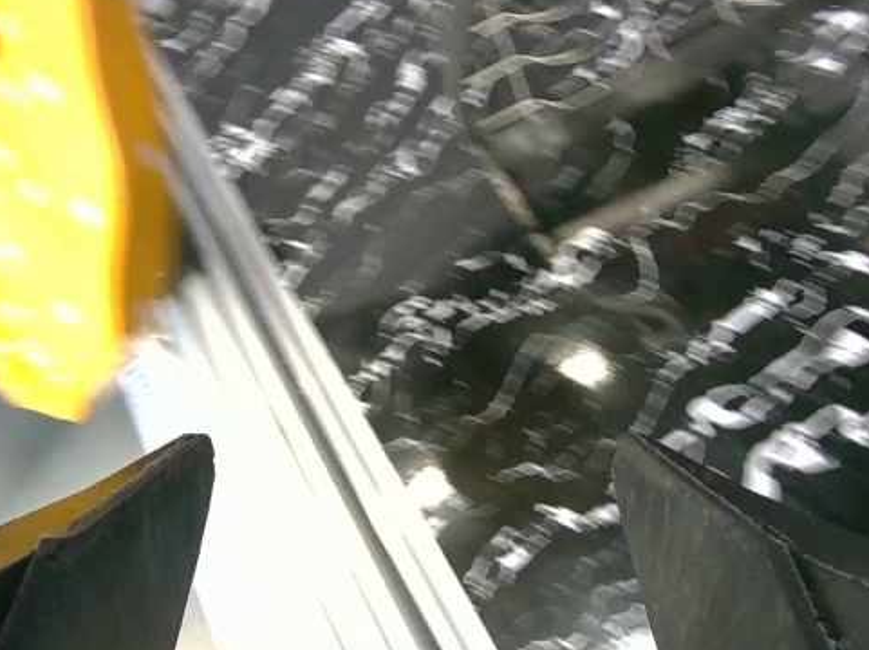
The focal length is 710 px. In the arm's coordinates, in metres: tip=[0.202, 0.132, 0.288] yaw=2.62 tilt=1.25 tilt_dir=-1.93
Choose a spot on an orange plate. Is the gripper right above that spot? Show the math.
Orange plate: pixel (29, 136)
Where the gripper would land: (640, 546)
Error right in the image ≈ -0.136 m
Error up in the image ≈ 0.118 m
Image right, in the arm's axes = (cos(yaw), sin(yaw)) = (cos(2.62), sin(2.62)) = (-0.867, 0.498)
Image up, in the arm's axes = (-sin(yaw), cos(yaw)) = (-0.498, -0.867)
Move = error right × image right + error up × image up = -0.136 × (-0.867, 0.498) + 0.118 × (-0.498, -0.867) = (0.059, -0.170) m
New position = tip + move = (0.202, 0.132) + (0.059, -0.170) = (0.261, -0.038) m
Length of the move = √(0.059² + (-0.170)²) = 0.180 m
Lined up (within 0.02 m)? 0.180 ≥ 0.02, so no
